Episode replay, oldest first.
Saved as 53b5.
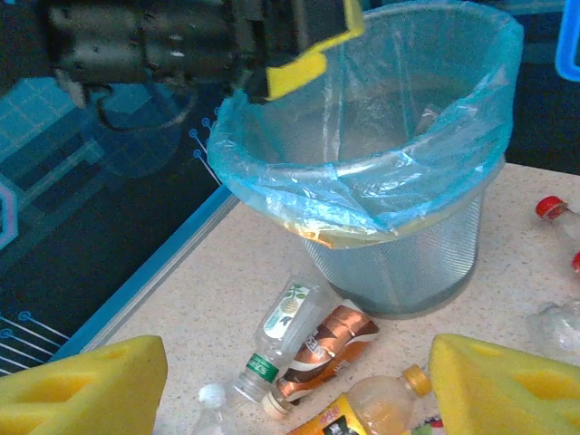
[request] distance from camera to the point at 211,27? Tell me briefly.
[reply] I'd estimate 22.8 centimetres.
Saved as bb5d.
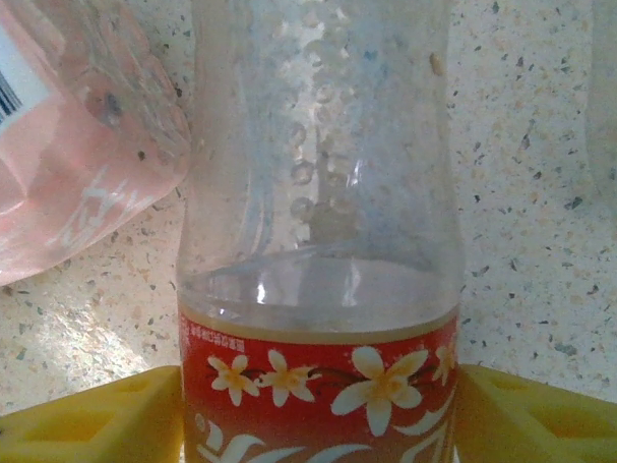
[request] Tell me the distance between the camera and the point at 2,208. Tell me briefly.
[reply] 6.6 centimetres.
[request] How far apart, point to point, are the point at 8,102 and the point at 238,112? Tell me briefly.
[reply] My estimate is 6.0 centimetres.
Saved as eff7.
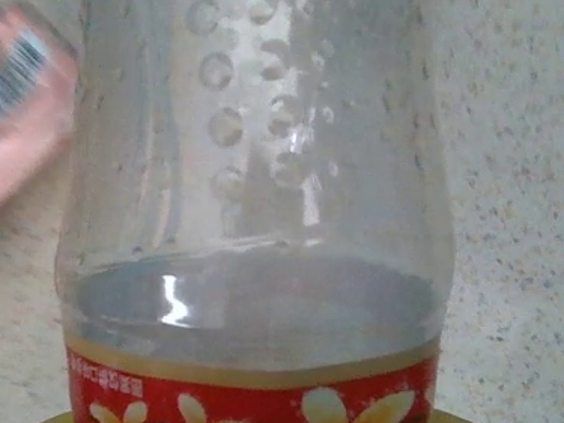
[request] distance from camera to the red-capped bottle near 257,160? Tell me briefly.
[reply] 6.6 centimetres, roughly.
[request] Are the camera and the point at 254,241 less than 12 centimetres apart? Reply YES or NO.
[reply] YES.
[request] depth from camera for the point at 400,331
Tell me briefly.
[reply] Roughly 6.7 centimetres.
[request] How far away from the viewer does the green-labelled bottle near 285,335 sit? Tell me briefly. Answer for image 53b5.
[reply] Roughly 43.7 centimetres.
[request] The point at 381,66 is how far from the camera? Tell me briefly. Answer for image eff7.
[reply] Its depth is about 6.9 centimetres.
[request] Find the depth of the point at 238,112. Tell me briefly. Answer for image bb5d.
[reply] Maybe 11.3 centimetres.
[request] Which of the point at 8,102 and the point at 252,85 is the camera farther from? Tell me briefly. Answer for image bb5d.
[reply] That's the point at 252,85.
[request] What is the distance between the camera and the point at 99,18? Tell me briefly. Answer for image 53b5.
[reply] 20.9 centimetres, roughly.
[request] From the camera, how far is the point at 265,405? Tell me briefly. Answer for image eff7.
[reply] About 6.0 centimetres.
